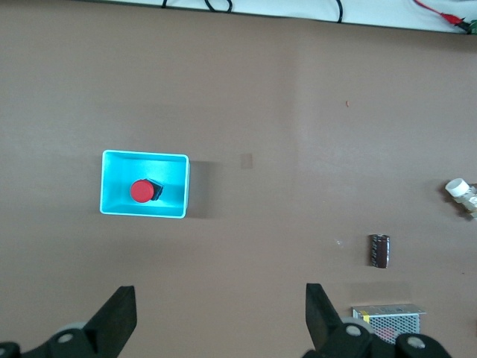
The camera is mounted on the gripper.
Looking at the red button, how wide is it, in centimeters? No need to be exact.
4 cm

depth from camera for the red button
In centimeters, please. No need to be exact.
48 cm

